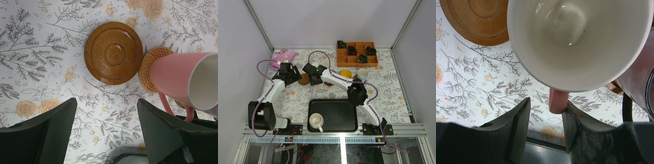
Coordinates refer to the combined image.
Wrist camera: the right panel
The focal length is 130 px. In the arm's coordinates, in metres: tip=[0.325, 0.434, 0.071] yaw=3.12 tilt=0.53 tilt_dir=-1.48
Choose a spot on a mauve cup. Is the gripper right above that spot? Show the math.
Mauve cup: pixel (640, 68)
Spot straight below the gripper: (548, 82)
Error right in the image ≈ 0.083 m
Error up in the image ≈ 0.042 m
Image right, in the arm's axes = (cos(yaw), sin(yaw)) = (cos(3.12), sin(3.12)) = (-1.000, 0.022)
Image up, in the arm's axes = (-sin(yaw), cos(yaw)) = (-0.022, -1.000)
Move = error right × image right + error up × image up = 0.083 × (-1.000, 0.022) + 0.042 × (-0.022, -1.000) = (-0.084, -0.040) m
Target = tip + move = (0.325, 0.434) + (-0.084, -0.040) = (0.241, 0.394) m
Length of the move = √((-0.084)² + (-0.040)²) = 0.093 m
Lined up (within 0.02 m)? 0.093 ≥ 0.02, so no
